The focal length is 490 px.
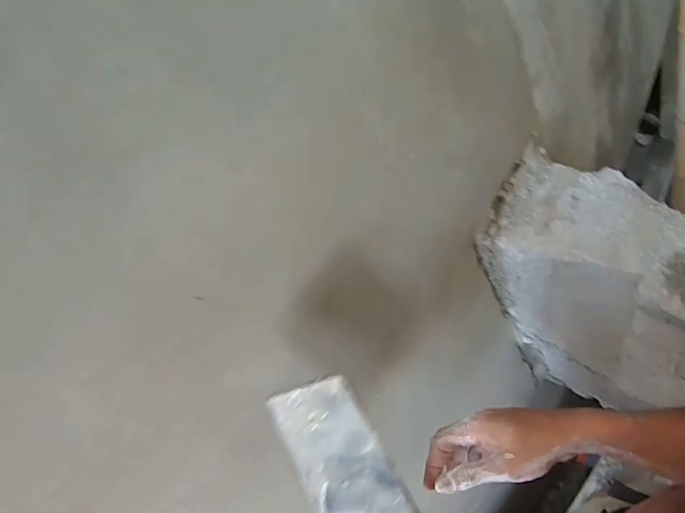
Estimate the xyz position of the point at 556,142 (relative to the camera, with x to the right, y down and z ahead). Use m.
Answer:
(0.374, -0.210, 0.792)

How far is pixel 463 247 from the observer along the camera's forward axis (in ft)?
2.130

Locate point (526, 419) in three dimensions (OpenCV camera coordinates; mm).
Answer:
(158, 135, 381)

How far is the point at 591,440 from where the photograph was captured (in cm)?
35.7

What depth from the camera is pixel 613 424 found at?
0.353 metres

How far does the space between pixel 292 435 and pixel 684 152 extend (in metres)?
1.122

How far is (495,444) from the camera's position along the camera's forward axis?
38.4cm

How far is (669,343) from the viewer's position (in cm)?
58.3

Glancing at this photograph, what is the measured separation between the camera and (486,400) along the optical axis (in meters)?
0.964

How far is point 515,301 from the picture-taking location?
31.99 inches

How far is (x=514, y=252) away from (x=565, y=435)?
36.0cm

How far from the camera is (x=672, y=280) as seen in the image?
542 millimetres

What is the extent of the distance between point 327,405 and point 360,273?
0.172 meters

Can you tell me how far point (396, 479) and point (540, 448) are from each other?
0.409 feet

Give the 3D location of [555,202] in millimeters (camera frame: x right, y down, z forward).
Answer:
(308, -85, 666)

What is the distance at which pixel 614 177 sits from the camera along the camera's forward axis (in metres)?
0.647

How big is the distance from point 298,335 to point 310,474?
5.32 inches
